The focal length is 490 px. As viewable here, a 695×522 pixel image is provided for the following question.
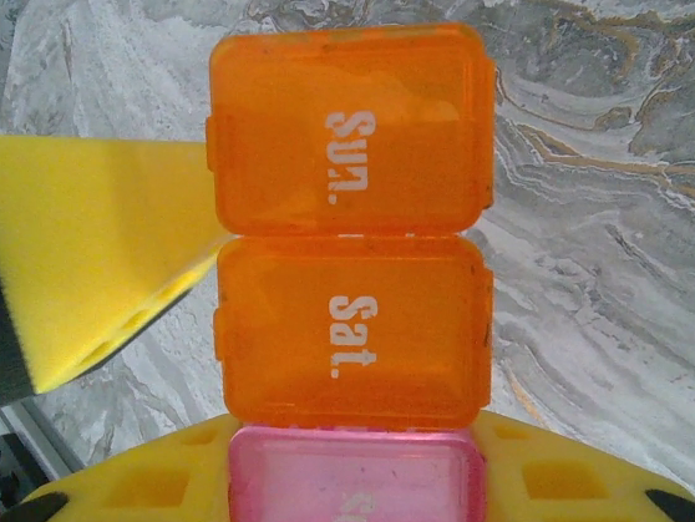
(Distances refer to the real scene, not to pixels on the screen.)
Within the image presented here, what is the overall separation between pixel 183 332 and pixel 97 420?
0.11 meters

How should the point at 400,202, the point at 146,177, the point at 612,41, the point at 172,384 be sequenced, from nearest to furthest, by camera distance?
the point at 400,202 < the point at 146,177 < the point at 612,41 < the point at 172,384

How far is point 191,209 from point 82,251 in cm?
2.3

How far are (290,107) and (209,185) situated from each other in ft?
0.12

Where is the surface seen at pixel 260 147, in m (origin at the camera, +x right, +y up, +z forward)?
(-0.012, 0.016, 0.070)

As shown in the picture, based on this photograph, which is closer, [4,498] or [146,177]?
[146,177]

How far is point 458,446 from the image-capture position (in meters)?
0.07

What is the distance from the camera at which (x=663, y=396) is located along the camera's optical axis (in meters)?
0.13

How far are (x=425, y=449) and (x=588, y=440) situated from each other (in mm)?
98

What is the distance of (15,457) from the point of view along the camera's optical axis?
37.2 cm

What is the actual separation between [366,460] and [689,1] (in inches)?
5.88

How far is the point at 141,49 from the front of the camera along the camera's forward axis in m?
0.30

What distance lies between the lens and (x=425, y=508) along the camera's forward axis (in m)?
0.07

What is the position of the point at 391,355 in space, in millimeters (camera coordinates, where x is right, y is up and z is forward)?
(6, -14, 70)

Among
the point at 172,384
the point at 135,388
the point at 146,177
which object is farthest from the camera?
the point at 135,388

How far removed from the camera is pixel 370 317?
0.228 ft

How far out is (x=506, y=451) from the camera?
7.4 cm

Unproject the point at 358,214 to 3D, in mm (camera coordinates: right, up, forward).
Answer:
(1, 6, 68)

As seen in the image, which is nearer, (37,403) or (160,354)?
(160,354)

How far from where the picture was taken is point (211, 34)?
0.26 metres

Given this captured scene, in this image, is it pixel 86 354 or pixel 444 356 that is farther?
pixel 86 354

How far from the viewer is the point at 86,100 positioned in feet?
1.11
